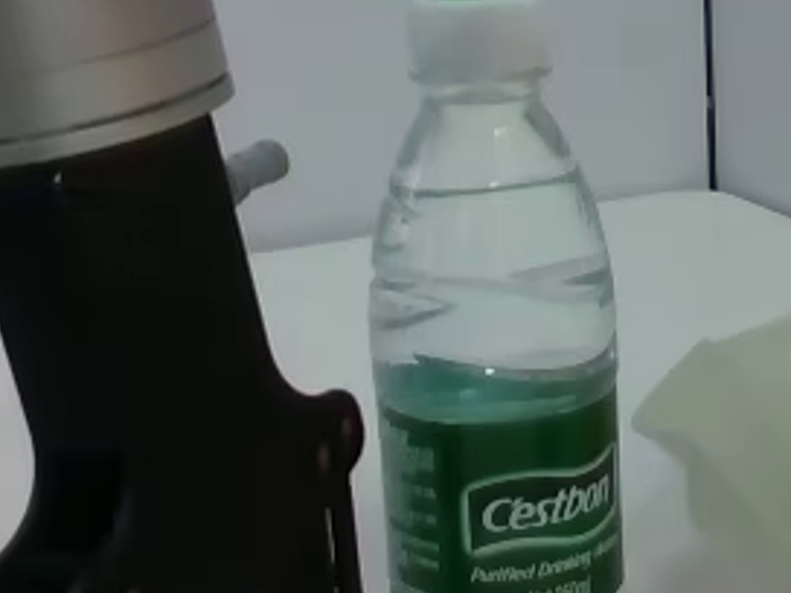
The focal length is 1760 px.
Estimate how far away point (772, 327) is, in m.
0.550
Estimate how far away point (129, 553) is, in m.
0.319
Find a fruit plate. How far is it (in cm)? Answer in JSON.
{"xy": [780, 417], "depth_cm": 53.5}
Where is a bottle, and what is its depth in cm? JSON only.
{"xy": [495, 292], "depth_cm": 40.4}
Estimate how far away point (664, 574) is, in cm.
51.2
